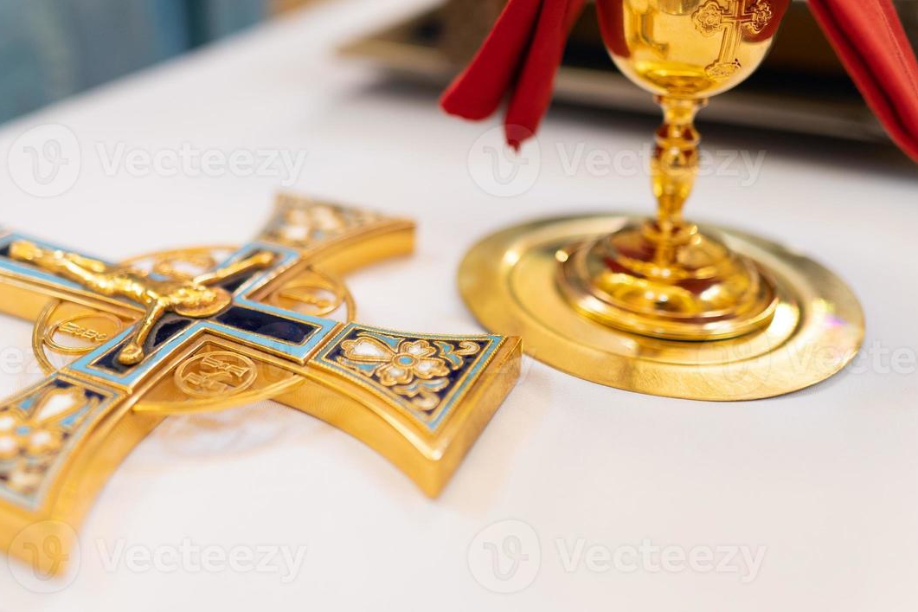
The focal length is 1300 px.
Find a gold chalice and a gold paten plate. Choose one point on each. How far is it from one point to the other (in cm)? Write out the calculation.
Gold chalice: at (671, 260), depth: about 52.1 cm
Gold paten plate: at (643, 360), depth: about 48.7 cm
Difference in the image plane: about 4.1 cm
Depth difference = 52.1 - 48.7 = 3.4 cm
Straight-line distance = sqrt(difference in the image plane^2 + depth difference^2) = sqrt(4.1^2 + 3.4^2) = 5.3 cm
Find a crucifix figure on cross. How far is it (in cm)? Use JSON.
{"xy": [133, 349], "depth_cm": 45.5}
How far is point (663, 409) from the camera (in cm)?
46.9
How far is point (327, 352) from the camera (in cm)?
45.5
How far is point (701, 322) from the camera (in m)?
0.499
